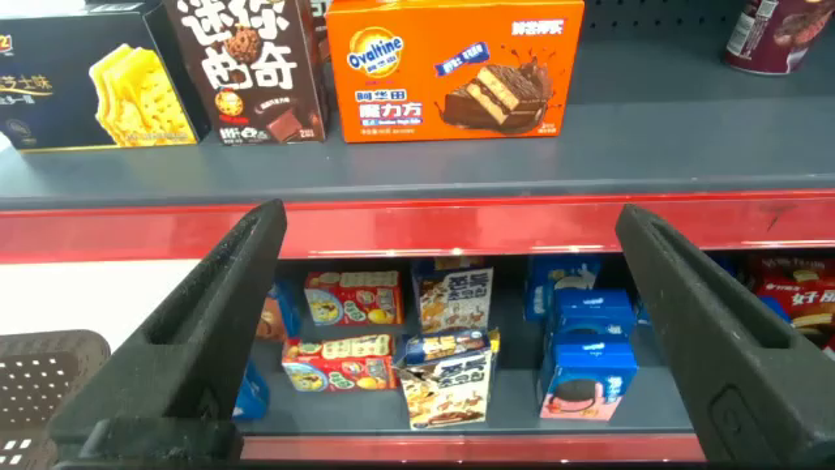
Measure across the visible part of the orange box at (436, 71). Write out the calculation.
Actual span ≈ 17.3 cm
Opposite edges: (334, 71), (570, 71)
Span in pixels = 570 − 334 = 236 px
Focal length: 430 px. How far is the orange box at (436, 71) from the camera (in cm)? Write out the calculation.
Depth = focal length × actual span ÷ span in pixels = 430 × 17.3 ÷ 236 = 31.5 cm
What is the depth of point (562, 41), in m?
0.30
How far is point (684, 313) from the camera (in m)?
0.09
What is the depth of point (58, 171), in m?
0.34
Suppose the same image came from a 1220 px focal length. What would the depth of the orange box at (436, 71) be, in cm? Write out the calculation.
Depth = focal length × actual span ÷ span in pixels = 1220 × 17.3 ÷ 236 = 89.4 cm
